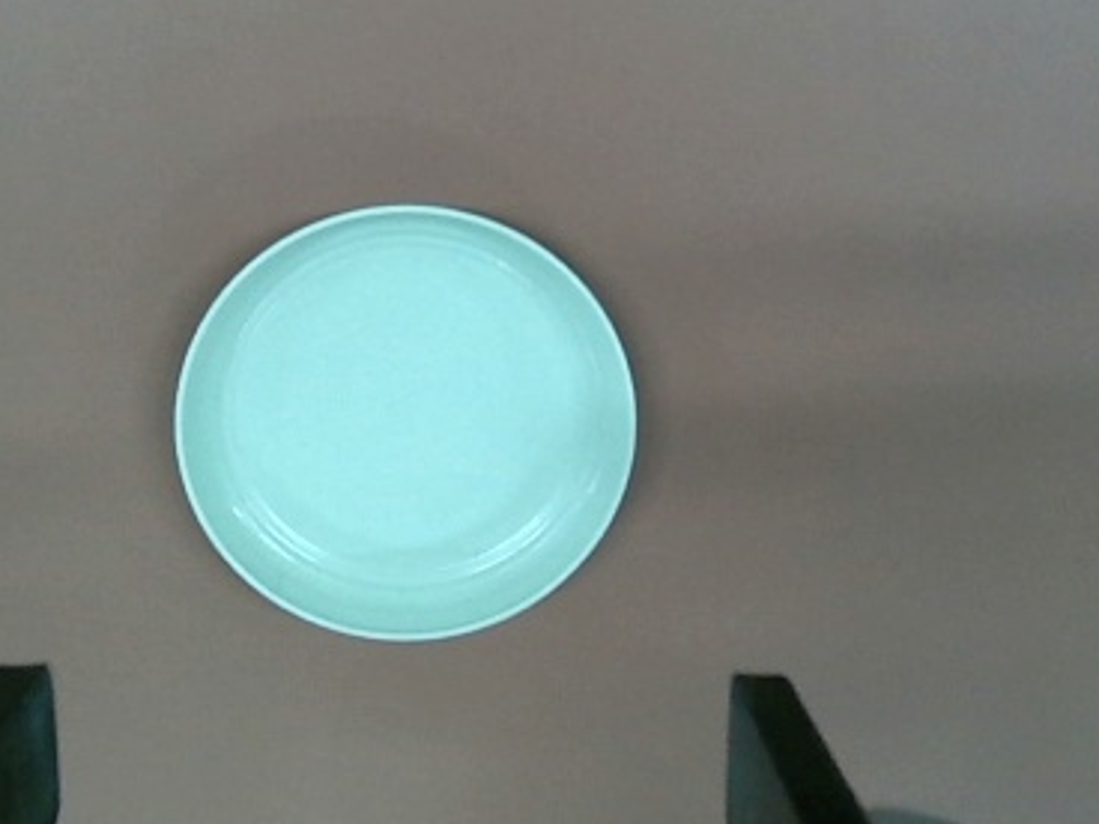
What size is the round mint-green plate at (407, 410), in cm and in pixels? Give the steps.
Real size ≈ 19.7 cm
Edge pixels: (177, 422), (634, 422)
Apparent size = 634 - 177 = 457 px
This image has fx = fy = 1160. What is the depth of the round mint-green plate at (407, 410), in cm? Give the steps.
Distance = focal length · real size / apparent size = 1160 · 19.7 / 457 = 50.0 cm
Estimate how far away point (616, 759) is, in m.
0.56
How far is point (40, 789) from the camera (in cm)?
14.4
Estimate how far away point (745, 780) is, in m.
0.14
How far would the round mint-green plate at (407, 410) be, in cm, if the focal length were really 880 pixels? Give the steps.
Distance = focal length · real size / apparent size = 880 · 19.7 / 457 = 37.9 cm
